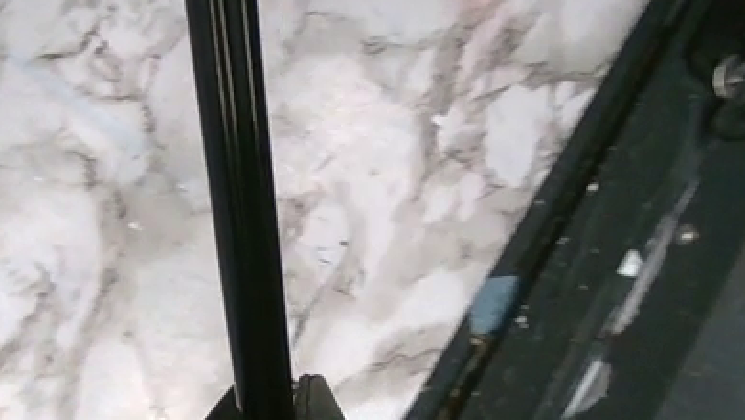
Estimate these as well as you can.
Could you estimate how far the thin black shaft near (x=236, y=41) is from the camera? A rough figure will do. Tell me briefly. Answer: It's 80 mm away.
